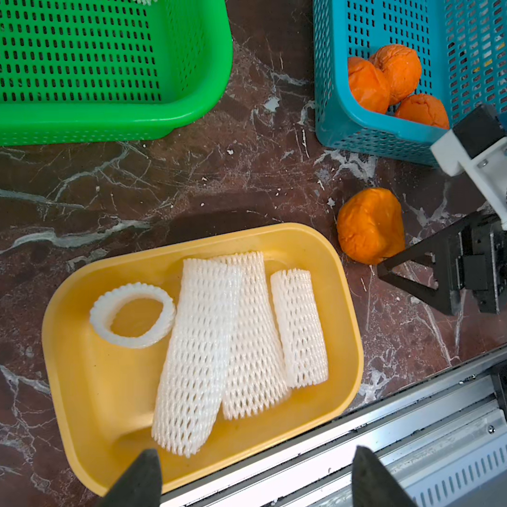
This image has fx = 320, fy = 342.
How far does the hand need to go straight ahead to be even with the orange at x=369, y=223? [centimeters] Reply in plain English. About 25.6 cm along the axis.
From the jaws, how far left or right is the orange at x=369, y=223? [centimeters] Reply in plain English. 11.7 cm to the right, approximately.
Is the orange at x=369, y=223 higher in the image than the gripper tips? Yes.
